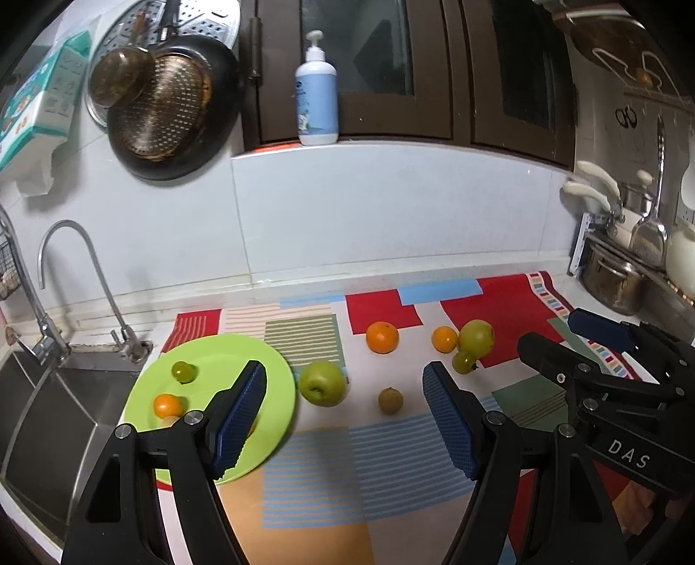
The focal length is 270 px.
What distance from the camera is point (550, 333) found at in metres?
0.33

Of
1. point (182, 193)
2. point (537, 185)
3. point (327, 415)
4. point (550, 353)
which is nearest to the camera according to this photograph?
point (550, 353)

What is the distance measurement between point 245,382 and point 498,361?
1.057 ft

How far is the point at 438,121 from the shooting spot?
0.38m

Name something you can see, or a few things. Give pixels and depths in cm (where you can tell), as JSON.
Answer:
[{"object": "patterned mat", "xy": [313, 470], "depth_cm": 20.4}, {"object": "soap bottle", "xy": [316, 96], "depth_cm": 29.3}, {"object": "steel sink", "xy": [65, 413]}, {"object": "small green fruit", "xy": [465, 362], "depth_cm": 28.5}, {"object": "lime-green plate", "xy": [279, 386], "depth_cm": 27.2}, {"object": "faucet", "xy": [90, 245]}]

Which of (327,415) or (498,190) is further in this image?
(498,190)

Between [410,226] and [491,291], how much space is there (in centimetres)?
18.9

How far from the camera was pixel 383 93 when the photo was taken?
355 millimetres

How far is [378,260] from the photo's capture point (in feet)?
1.43

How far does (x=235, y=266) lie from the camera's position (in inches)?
15.85

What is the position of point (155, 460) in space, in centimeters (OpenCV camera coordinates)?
(-5.9, 5.2, 5.6)

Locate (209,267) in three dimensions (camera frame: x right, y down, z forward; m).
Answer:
(-0.221, -0.045, 0.396)

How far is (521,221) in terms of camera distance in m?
0.43

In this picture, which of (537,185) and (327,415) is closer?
(327,415)

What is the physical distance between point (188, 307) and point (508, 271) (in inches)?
23.82

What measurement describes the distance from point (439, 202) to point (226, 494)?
1.556 feet

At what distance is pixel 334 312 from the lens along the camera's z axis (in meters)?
0.41

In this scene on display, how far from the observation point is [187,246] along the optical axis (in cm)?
37.0
